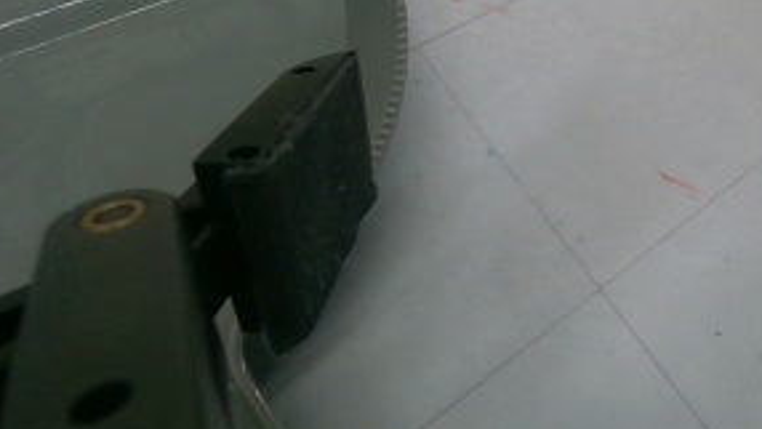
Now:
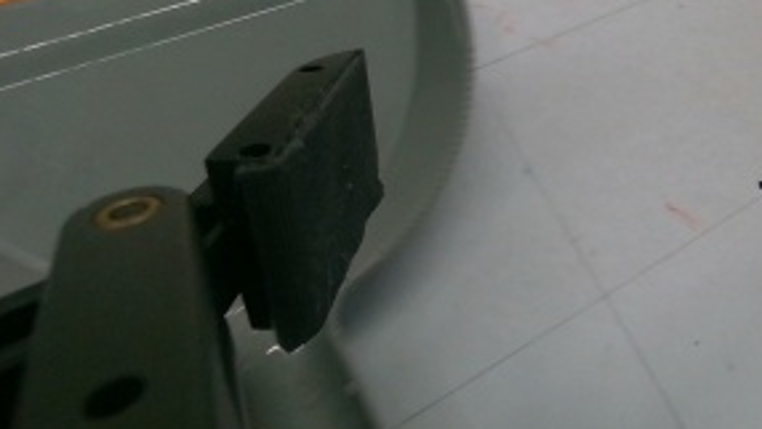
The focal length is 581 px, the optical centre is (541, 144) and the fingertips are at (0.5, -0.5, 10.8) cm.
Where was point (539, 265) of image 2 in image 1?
[516, 260]
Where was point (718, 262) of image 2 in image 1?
[731, 234]
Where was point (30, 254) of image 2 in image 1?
out of view
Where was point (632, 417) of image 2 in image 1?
out of view
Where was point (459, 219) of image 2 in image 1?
[413, 217]
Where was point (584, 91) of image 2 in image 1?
[550, 57]
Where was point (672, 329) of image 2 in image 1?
[687, 319]
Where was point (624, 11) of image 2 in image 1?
out of view
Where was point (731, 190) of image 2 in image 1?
[735, 150]
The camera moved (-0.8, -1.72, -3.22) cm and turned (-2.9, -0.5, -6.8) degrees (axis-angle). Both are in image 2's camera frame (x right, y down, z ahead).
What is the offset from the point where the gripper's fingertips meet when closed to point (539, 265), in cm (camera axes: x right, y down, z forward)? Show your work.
Same point in image 1: (516, 260)
Lens distortion: small
Without the rotation = (516, 260) rotated by (2.9, 0.5, 6.8) degrees = (510, 226)
Parallax in y = 226 − 265 = -39 px
Pixels from centre = 226 − 144 = 82 px
Depth = (focal length × move down − pixels from centre × move ahead) ÷ parallax = (581 × (-1.72) − 82 × (-3.22)) ÷ (-39) = (-999.32 − (-264.04)) ÷ (-39) = -735.28 ÷ (-39) = 18.9 cm
Right of the camera = (x − centre x) × depth ÷ focal length = (539 − 541) × 18.9 ÷ 581 = -0.1 cm
Down from the camera = (y − centre y) × depth ÷ focal length = (265 − 144) × 18.9 ÷ 581 = 3.9 cm
From the fingertips = (right, down, depth) − fingertips = (-0.1, 3.9, 18.9) − (0.5, -0.5, 10.8) = (-0.6, 4.4, 8.1) cm
Would the fingertips close on that exact spot? no
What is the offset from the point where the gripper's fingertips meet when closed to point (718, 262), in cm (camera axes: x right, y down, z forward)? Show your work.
Same point in image 1: (731, 234)
Lens distortion: small
Without the rotation = (731, 234) rotated by (2.9, 0.5, 6.8) degrees = (725, 226)
Parallax in y = 226 − 262 = -36 px
Pixels from centre = 226 − 144 = 82 px
Depth = (focal length × move down − pixels from centre × move ahead) ÷ parallax = (581 × (-1.72) − 82 × (-3.22)) ÷ (-36) = (-999.32 − (-264.04)) ÷ (-36) = -735.28 ÷ (-36) = 20.4 cm
Right of the camera = (x − centre x) × depth ÷ focal length = (718 − 541) × 20.4 ÷ 581 = 6.2 cm
Down from the camera = (y − centre y) × depth ÷ focal length = (262 − 144) × 20.4 ÷ 581 = 4.1 cm
From the fingertips = (right, down, depth) − fingertips = (6.2, 4.1, 20.4) − (0.5, -0.5, 10.8) = (5.7, 4.6, 9.6) cm
Would the fingertips close on that exact spot? no
